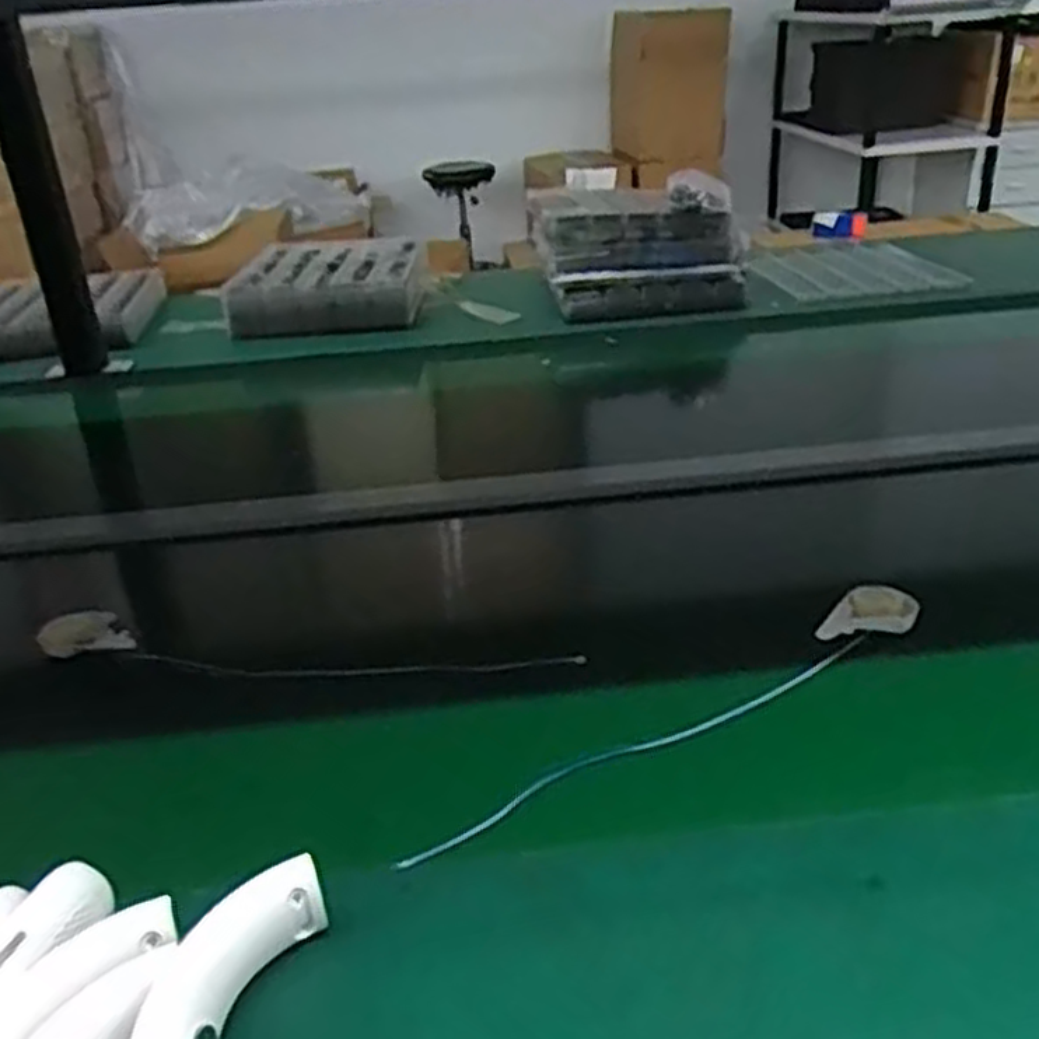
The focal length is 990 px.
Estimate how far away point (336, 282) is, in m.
1.409
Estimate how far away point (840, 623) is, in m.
0.566
